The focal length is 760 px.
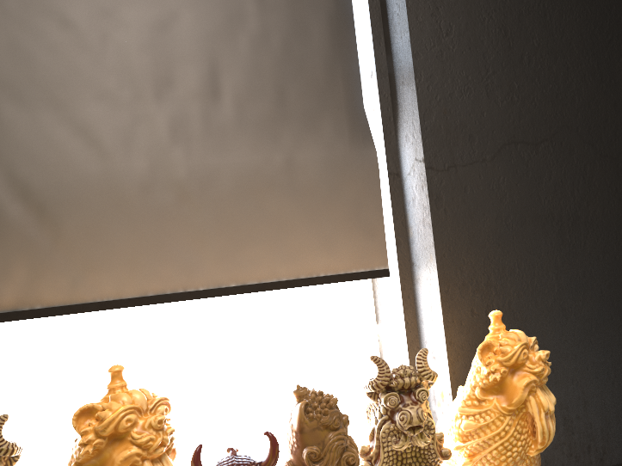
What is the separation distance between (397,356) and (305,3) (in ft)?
4.45

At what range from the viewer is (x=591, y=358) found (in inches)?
108

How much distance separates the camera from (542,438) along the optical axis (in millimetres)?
2109

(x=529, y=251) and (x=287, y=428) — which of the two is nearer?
(x=287, y=428)

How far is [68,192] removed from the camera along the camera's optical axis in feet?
8.09

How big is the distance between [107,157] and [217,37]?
0.57 m

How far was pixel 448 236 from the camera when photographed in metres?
2.61

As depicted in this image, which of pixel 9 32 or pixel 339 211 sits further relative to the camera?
pixel 339 211

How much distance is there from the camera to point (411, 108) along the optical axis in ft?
8.75

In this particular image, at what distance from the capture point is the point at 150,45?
259 cm

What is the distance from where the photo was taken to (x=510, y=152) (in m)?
2.71

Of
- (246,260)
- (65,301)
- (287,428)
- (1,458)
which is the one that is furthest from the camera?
(246,260)

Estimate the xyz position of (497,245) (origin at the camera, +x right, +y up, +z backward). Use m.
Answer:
(0.66, -0.04, -2.67)

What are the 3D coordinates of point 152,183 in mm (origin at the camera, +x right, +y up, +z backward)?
(-522, 164, -2544)

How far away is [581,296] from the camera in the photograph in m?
2.76

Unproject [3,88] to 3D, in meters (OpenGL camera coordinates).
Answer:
(-0.97, 0.46, -2.44)

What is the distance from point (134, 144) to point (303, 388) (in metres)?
1.04

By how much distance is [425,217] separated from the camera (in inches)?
104

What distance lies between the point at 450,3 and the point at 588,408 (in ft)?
5.09

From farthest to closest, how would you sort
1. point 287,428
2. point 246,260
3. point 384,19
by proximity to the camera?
point 384,19, point 246,260, point 287,428

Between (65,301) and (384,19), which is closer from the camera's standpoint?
(65,301)

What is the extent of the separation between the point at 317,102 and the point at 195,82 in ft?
1.44

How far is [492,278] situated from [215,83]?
1.18m
